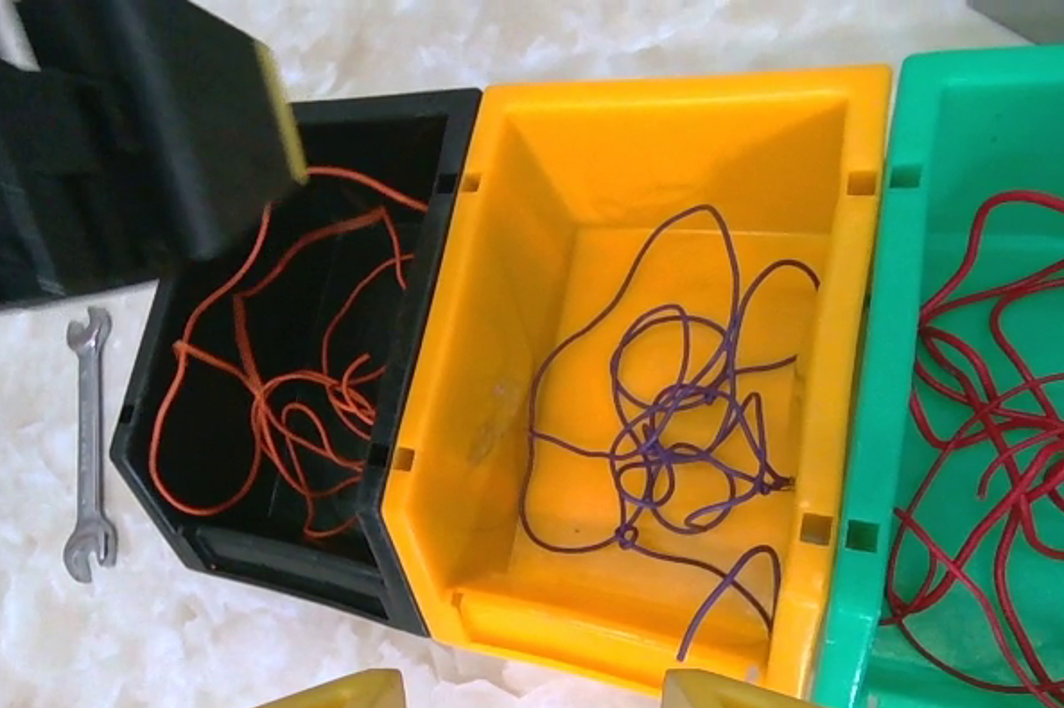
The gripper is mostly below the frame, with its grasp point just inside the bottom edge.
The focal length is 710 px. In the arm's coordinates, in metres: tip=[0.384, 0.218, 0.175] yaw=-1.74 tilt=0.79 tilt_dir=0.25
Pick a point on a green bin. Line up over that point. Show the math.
Green bin: at (933, 142)
Going straight down, the gripper lands at: (693, 659)
Gap right in the picture ≈ 0.073 m
Gap up in the picture ≈ 0.123 m
Picture right, in the arm's axes = (cos(yaw), sin(yaw)) = (cos(-1.74), sin(-1.74)) = (-0.168, -0.986)
Picture up, in the arm's axes = (-sin(yaw), cos(yaw)) = (0.986, -0.168)
Move = gap right × picture right + gap up × picture up = 0.073 × (-0.168, -0.986) + 0.123 × (0.986, -0.168) = (0.109, -0.093) m
New position = tip + move = (0.384, 0.218) + (0.109, -0.093) = (0.493, 0.125) m
Length of the move = √(0.109² + (-0.093)²) = 0.143 m
Lined up already (within 0.02 m)? 0.143 ≥ 0.02, so no
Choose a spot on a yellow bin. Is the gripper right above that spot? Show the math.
Yellow bin: at (673, 142)
Going straight down, the gripper lands at: (693, 659)
Gap right in the picture ≈ 0.007 m (measured in the arm's xy plane; from this camera angle, the point appears left of the landing spot)
Gap up in the picture ≈ 0.153 m
Picture right, in the arm's axes = (cos(yaw), sin(yaw)) = (cos(-1.74), sin(-1.74)) = (-0.168, -0.986)
Picture up, in the arm's axes = (-sin(yaw), cos(yaw)) = (0.986, -0.168)
Move = gap right × picture right + gap up × picture up = 0.007 × (-0.168, -0.986) + 0.153 × (0.986, -0.168) = (0.150, -0.033) m
New position = tip + move = (0.384, 0.218) + (0.150, -0.033) = (0.534, 0.185) m
Length of the move = √(0.150² + (-0.033)²) = 0.154 m
Lined up (within 0.02 m)? 0.154 ≥ 0.02, so no
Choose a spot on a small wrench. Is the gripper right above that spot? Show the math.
Small wrench: at (85, 448)
Going straight down, the gripper lands at: (693, 659)
Gap right in the picture ≈ -0.316 m
Gap up in the picture ≈ 0.100 m
Picture right, in the arm's axes = (cos(yaw), sin(yaw)) = (cos(-1.74), sin(-1.74)) = (-0.168, -0.986)
Picture up, in the arm's axes = (-sin(yaw), cos(yaw)) = (0.986, -0.168)
Move = gap right × picture right + gap up × picture up = -0.316 × (-0.168, -0.986) + 0.100 × (0.986, -0.168) = (0.152, 0.295) m
New position = tip + move = (0.384, 0.218) + (0.152, 0.295) = (0.536, 0.513) m
Length of the move = √(0.152² + 0.295²) = 0.332 m
Lined up (within 0.02 m)? 0.332 ≥ 0.02, so no
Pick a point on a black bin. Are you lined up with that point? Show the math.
Black bin: at (262, 547)
Going straight down, the gripper lands at: (693, 659)
Gap right in the picture ≈ -0.158 m
Gap up in the picture ≈ 0.038 m
Picture right, in the arm's axes = (cos(yaw), sin(yaw)) = (cos(-1.74), sin(-1.74)) = (-0.168, -0.986)
Picture up, in the arm's axes = (-sin(yaw), cos(yaw)) = (0.986, -0.168)
Move = gap right × picture right + gap up × picture up = -0.158 × (-0.168, -0.986) + 0.038 × (0.986, -0.168) = (0.064, 0.149) m
New position = tip + move = (0.384, 0.218) + (0.064, 0.149) = (0.448, 0.367) m
Length of the move = √(0.064² + 0.149²) = 0.162 m
Lined up (within 0.02 m)? 0.162 ≥ 0.02, so no
